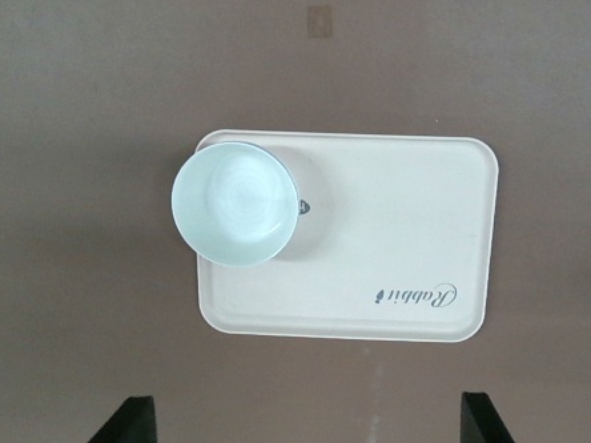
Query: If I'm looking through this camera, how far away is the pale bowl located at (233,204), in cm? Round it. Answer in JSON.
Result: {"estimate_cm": 53}
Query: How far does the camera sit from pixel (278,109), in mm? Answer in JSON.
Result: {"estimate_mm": 517}
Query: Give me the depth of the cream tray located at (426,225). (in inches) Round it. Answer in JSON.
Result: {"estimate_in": 21}
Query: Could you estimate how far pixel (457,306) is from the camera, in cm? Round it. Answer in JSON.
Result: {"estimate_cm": 54}
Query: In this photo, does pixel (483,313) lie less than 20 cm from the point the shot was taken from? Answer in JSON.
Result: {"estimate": false}
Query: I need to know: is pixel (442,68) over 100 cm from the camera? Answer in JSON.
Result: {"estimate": false}
